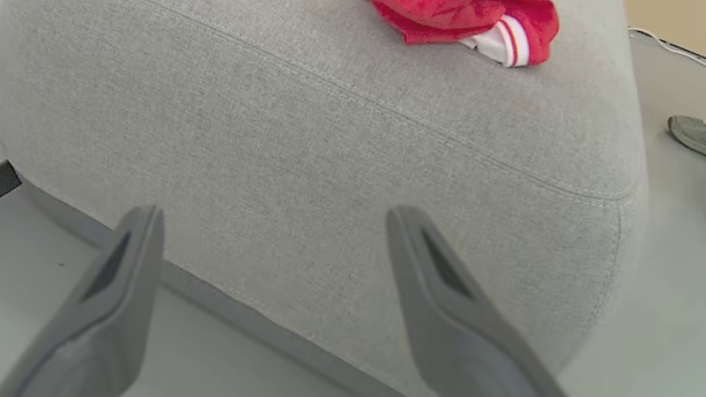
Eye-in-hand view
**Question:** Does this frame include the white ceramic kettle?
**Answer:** No

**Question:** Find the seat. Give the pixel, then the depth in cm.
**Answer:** (x=298, y=91), 38.2 centimetres

